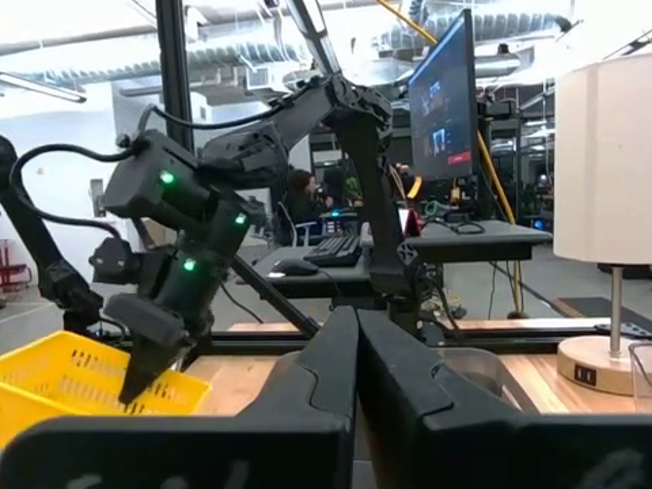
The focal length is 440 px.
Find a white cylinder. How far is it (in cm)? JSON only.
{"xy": [629, 99], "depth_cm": 50.0}
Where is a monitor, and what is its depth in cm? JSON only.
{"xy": [443, 102], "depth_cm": 118.6}
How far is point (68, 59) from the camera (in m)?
4.695
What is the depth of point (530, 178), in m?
4.495
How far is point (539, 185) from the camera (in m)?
4.450
